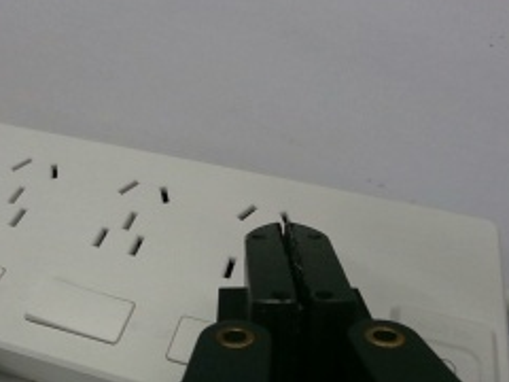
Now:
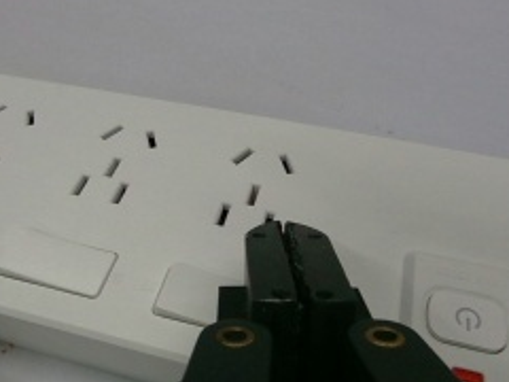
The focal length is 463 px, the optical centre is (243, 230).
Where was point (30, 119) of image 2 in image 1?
[54, 173]
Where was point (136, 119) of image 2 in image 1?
[151, 175]
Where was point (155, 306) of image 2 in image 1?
[169, 353]
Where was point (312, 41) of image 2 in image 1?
[311, 95]
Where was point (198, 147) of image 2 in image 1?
[207, 203]
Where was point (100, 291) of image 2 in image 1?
[120, 338]
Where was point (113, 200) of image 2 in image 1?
[130, 252]
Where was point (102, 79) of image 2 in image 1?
[116, 129]
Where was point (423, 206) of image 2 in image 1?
[408, 263]
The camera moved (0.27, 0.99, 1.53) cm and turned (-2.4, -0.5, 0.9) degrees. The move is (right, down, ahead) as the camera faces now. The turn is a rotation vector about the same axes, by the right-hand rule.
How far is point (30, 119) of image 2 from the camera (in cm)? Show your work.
Same point in image 1: (54, 173)
Lens distortion: small
Without the rotation = (54, 173) rotated by (2.4, 0.5, -0.9) degrees = (57, 156)
Shift in y = 156 − 119 = 37 px
Pixels from centre = 156 − 230 = -74 px
Depth = (focal length × move down − pixels from centre × move ahead) ÷ shift = (463 × 0.99 − (-74) × 1.53) ÷ 37 = (458.37 − (-113.22)) ÷ 37 = 571.59 ÷ 37 = 15.4 cm
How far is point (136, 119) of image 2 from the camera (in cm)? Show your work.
Same point in image 1: (151, 175)
Lens distortion: small
Without the rotation = (151, 175) rotated by (2.4, 0.5, -0.9) degrees = (154, 157)
Shift in y = 157 − 119 = 38 px
Pixels from centre = 157 − 230 = -73 px
Depth = (focal length × move down − pixels from centre × move ahead) ÷ shift = (463 × 0.99 − (-73) × 1.53) ÷ 38 = (458.37 − (-111.69)) ÷ 38 = 570.06 ÷ 38 = 15.0 cm
